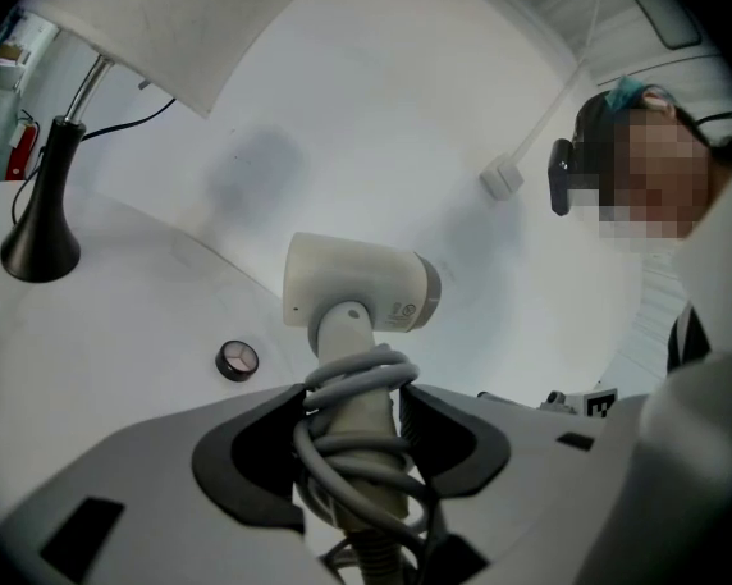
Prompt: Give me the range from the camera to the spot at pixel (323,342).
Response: 10.7 centimetres.

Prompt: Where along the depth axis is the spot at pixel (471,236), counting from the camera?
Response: 43.2 centimetres.

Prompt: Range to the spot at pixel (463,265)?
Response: 44.6 centimetres.

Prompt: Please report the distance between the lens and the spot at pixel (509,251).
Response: 45.9 centimetres.

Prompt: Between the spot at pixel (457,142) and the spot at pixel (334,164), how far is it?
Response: 29.9 centimetres.

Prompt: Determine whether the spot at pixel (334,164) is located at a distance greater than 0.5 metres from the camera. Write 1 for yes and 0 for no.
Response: 0

